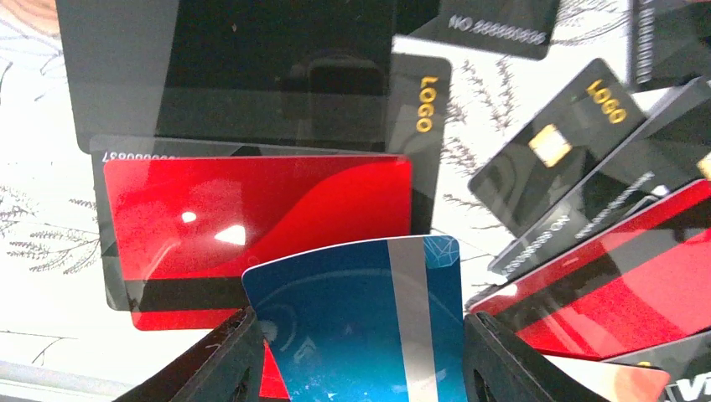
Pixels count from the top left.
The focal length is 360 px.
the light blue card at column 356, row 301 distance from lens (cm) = 9
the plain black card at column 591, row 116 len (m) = 0.05
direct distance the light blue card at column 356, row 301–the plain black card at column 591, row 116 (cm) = 9
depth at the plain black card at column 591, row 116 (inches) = 4
